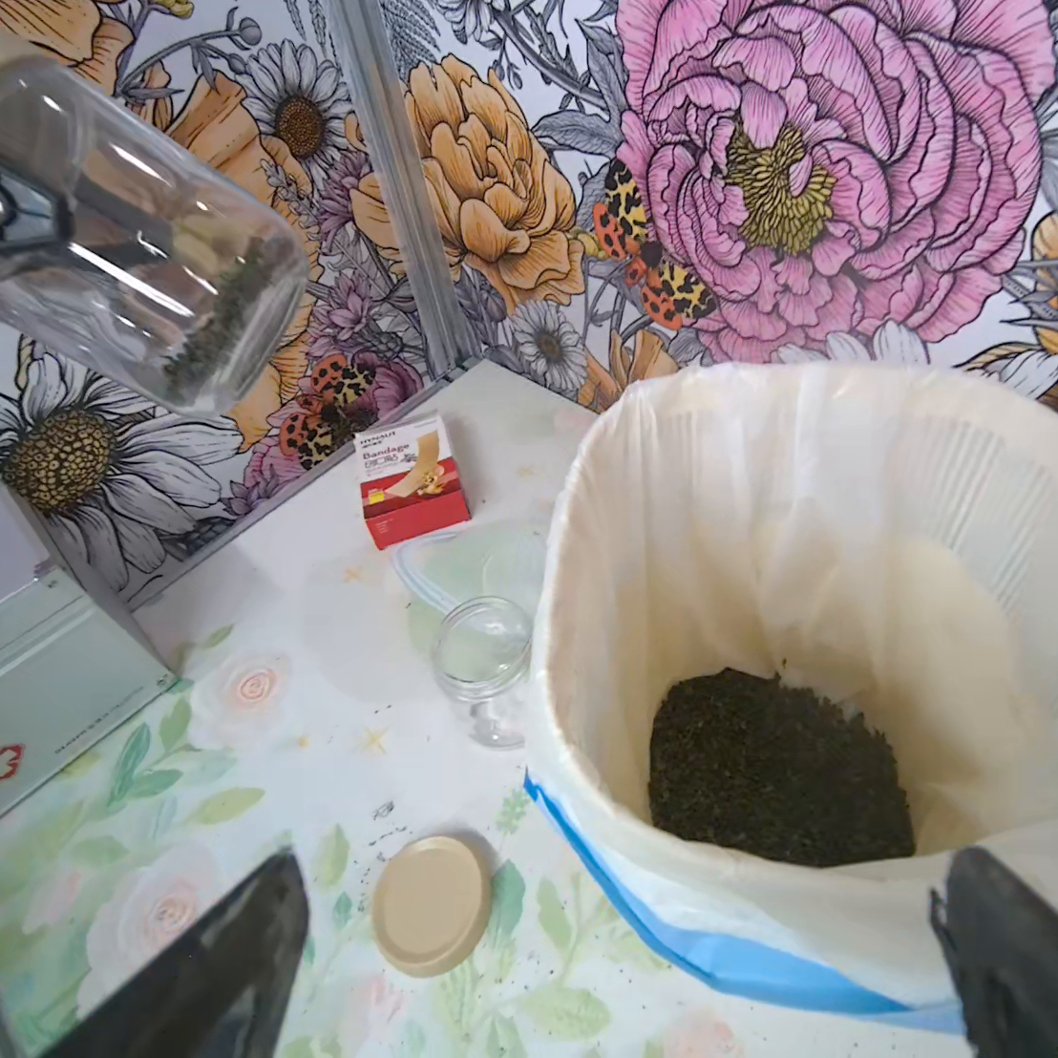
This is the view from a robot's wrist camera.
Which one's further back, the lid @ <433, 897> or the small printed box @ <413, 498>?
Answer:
small printed box
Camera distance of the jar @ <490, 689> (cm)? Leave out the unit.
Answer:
47.3
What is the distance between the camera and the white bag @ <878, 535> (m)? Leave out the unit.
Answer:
0.388
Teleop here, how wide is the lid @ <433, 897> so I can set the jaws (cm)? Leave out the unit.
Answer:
8.2
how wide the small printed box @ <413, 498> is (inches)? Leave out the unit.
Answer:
4.0
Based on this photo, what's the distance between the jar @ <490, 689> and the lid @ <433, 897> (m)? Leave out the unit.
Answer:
0.136
